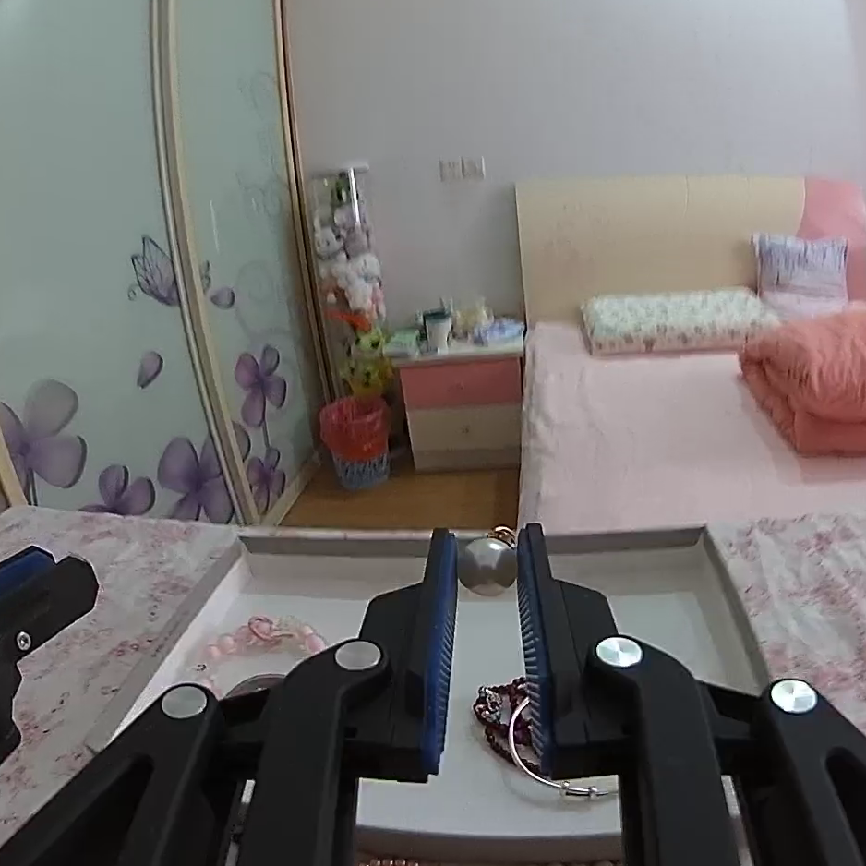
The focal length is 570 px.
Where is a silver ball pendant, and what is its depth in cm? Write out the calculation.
Location: (486, 565)
Edge pixels: (487, 534), (487, 594)
Size in the image = 594 - 534 = 60 px
Physical size ≈ 1.3 cm
Depth = focal length * physical size / size in the image = 570 * 1.3 / 60 = 12.3 cm
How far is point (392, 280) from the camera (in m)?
2.26
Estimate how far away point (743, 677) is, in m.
0.24
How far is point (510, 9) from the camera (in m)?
1.86
